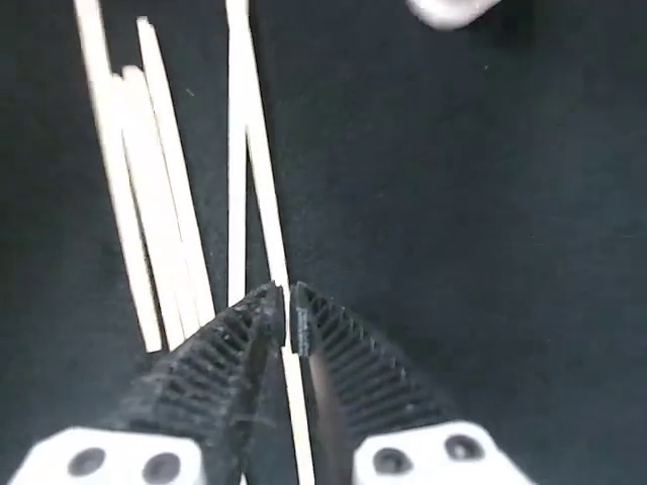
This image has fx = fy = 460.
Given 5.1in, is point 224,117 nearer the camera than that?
No
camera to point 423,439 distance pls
3.0in
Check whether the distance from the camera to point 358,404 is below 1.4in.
No
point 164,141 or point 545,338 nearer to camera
Point 164,141
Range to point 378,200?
7.2in
